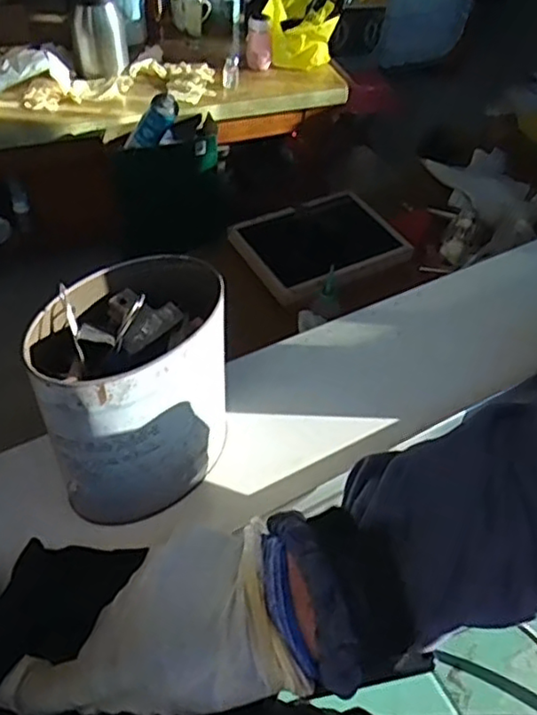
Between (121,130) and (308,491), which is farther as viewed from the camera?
(121,130)

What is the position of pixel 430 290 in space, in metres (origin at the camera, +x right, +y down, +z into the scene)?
(0.146, -0.060, 0.585)

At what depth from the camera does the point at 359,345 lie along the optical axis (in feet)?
1.756

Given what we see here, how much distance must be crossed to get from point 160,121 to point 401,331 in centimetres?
106.1

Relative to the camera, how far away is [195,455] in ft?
1.388

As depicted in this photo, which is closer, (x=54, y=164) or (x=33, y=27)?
(x=54, y=164)

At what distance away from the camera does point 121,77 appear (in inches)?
65.05

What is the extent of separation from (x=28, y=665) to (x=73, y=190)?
1.504 m

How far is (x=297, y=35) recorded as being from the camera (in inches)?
64.69

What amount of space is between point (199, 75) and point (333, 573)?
63.35 inches

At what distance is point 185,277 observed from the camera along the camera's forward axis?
1.322ft

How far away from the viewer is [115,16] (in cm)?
157.9

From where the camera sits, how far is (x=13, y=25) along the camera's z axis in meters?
1.717

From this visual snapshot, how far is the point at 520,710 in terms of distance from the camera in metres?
0.391

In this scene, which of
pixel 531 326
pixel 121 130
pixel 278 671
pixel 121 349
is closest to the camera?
pixel 278 671

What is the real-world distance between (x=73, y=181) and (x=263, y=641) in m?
1.558

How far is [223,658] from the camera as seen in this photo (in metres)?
0.295

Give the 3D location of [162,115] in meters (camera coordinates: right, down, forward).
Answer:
(-0.230, -0.528, 1.412)

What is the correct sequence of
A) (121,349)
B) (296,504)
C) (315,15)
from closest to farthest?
(121,349) → (296,504) → (315,15)

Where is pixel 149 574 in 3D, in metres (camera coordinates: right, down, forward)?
(-0.057, 0.103, 0.320)

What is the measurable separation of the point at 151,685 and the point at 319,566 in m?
0.090

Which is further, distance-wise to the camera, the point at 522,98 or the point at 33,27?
the point at 522,98

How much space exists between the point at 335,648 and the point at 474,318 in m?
0.365
